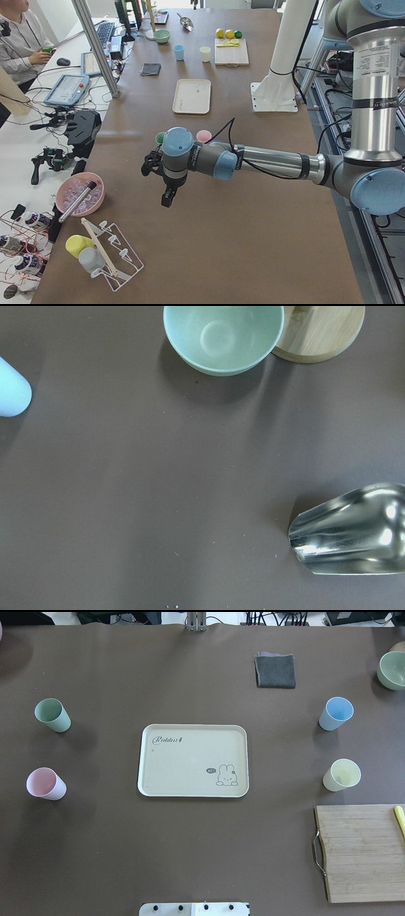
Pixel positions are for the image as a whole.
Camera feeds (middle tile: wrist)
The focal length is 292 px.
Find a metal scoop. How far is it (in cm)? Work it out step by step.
Pixel: (351, 531)
Opposite edges: (346, 493), (346, 574)
Apparent span = 574 - 493 = 81 px
Actual span ≈ 9.3 cm
Distance = focal length * actual span / apparent span = 292 * 9.3 / 81 = 33.5 cm
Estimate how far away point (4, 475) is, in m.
0.367
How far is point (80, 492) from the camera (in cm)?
36.2
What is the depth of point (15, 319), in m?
0.392
